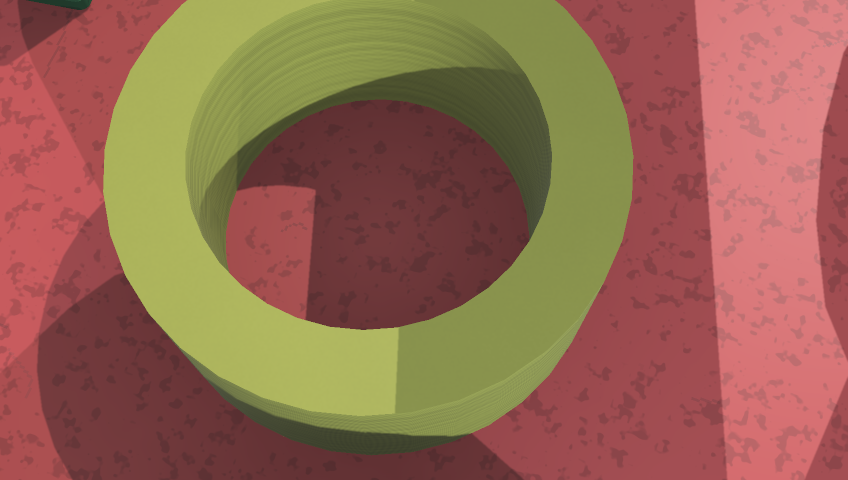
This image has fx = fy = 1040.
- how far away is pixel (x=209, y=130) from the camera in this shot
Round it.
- about 23 centimeters
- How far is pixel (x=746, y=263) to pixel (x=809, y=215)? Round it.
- about 2 centimeters
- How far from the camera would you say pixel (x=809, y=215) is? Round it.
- about 26 centimeters
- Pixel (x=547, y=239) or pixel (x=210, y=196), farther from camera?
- pixel (x=210, y=196)
